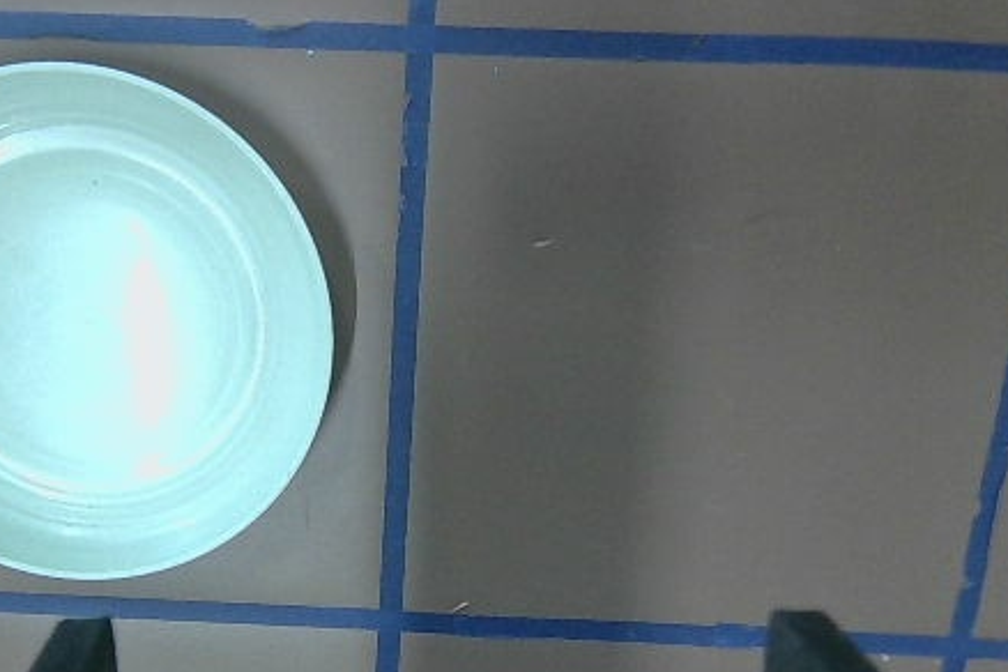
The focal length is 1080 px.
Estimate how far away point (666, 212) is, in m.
0.40
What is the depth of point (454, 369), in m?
0.42
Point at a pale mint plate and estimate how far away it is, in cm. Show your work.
Location: (74, 321)
Edges: (71, 65), (71, 576)
Size in the image = 576 − 65 = 511 px
Physical size ≈ 19.4 cm
Distance = focal length × physical size ÷ size in the image = 1080 × 19.4 ÷ 511 = 41.0 cm
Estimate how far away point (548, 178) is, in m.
0.40
